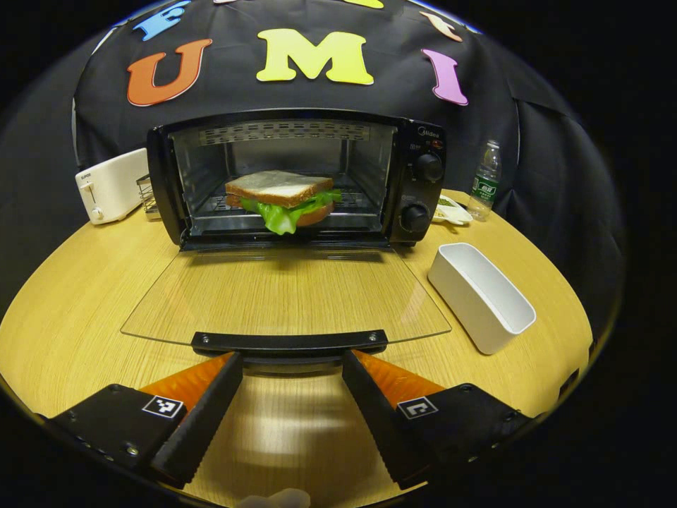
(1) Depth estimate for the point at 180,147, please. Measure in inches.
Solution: Roughly 7 inches from the viewpoint.
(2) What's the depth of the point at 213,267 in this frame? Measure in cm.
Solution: Approximately 24 centimetres.
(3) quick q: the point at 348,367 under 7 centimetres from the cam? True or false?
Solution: False.
